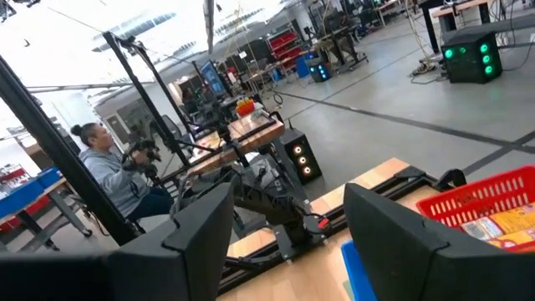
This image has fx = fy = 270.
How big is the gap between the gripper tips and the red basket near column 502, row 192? I estimate 0.40 m.
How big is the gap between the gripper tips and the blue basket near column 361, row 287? I estimate 0.30 m.
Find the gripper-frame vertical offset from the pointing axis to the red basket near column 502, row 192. Move the gripper 0.13 m down.
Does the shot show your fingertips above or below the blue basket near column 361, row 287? In the shot, the fingertips are above the blue basket near column 361, row 287.
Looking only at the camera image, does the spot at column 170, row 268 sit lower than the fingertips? Yes.
